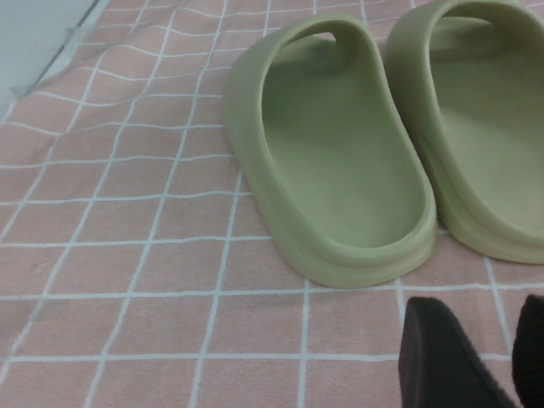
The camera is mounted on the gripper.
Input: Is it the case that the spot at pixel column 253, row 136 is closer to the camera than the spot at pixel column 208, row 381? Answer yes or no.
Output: no
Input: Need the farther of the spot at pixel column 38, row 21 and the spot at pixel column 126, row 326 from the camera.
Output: the spot at pixel column 38, row 21
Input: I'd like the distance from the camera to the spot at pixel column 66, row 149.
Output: ~15.7 in
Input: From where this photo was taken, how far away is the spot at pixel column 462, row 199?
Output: ~10.4 in
